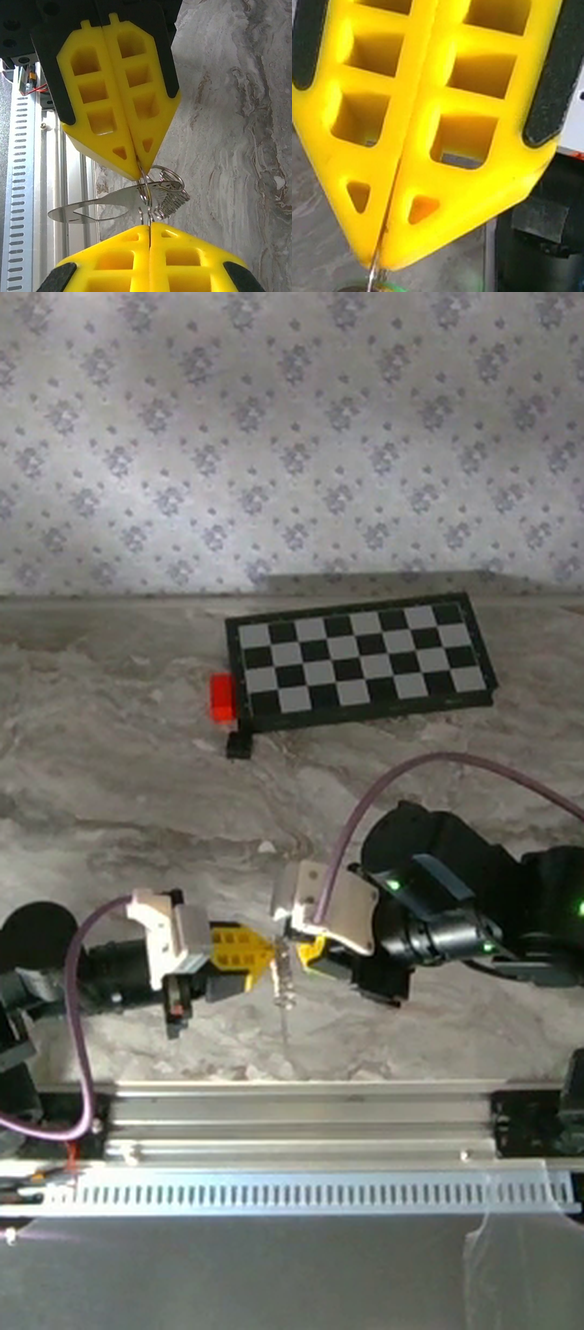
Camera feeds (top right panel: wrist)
Of the spot at 442,219 and the spot at 538,227, the more distant from the viewpoint is the spot at 538,227.
The camera depth at the spot at 495,284 is 48.4 centimeters.
distance from the spot at 461,133 to the spot at 538,227 is roughly 31.7 centimeters
In this photo, of the spot at 404,286 and the spot at 461,133, the more distant one is the spot at 404,286.
As the crow flies, the spot at 495,284 to the spot at 404,286 is 7.6 centimeters.
